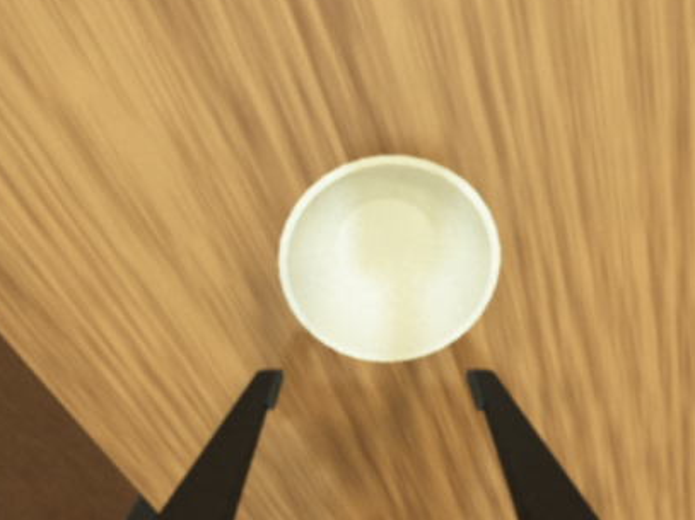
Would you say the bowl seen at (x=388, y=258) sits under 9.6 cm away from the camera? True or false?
false
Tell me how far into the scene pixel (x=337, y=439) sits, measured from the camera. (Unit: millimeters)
approx. 257 mm
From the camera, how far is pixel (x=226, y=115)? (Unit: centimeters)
approx. 19.3 cm
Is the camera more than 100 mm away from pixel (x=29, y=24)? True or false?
true
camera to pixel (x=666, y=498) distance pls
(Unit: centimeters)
approx. 26.5 cm
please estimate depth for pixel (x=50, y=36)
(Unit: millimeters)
approx. 186 mm
